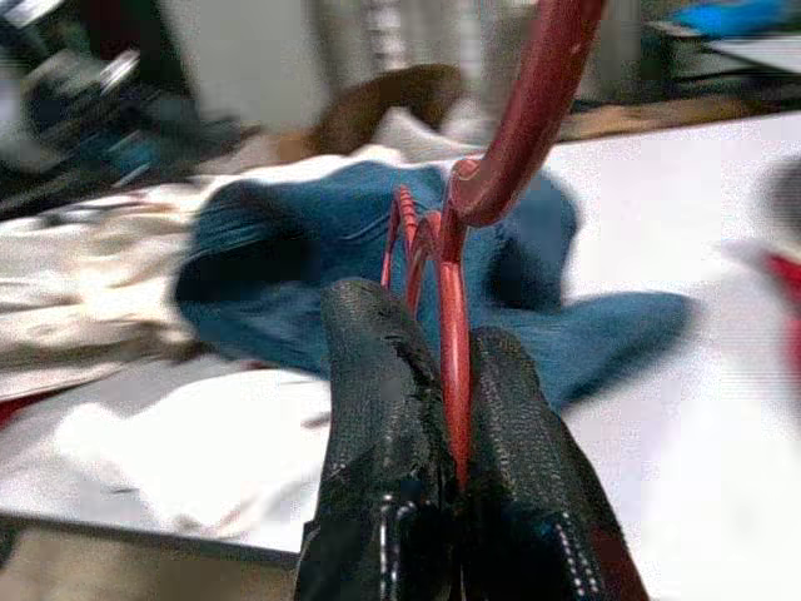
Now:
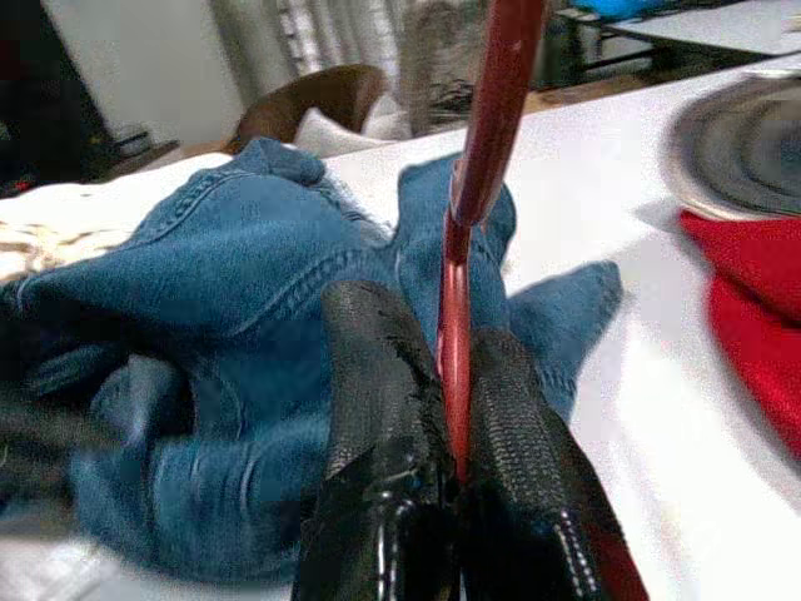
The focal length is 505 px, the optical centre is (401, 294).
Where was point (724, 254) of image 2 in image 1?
out of view
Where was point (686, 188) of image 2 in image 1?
[778, 233]
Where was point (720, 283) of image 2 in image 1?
out of view
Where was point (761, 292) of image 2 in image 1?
out of view
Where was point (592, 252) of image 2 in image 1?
[680, 283]
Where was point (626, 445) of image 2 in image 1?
[705, 456]
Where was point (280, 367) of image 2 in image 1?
hidden
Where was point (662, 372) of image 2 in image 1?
[741, 399]
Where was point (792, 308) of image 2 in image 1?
out of view
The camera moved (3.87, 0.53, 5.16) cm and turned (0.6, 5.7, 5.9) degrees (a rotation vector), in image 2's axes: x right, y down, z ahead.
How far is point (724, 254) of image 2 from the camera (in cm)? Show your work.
In image 1: out of view, so can't triangulate
Depth by eye ≈ 27.7 cm
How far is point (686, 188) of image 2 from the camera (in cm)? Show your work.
In image 1: (778, 233)
Lens distortion: small
Corrected for the turn = (778, 233) rotated by (-0.6, -5.7, -5.9) degrees = (697, 209)
Disparity in y = 209 - 188 = 21 px
Pixels from centre = 209 - 294 = -85 px
Depth = (focal length × move down - pixels from centre × move ahead) / disparity = (505 × 0.53 - (-85) × 5.16) / 21 = (267.65 - (-438.6)) / 21 = 706.25 / 21 = 33.6 cm
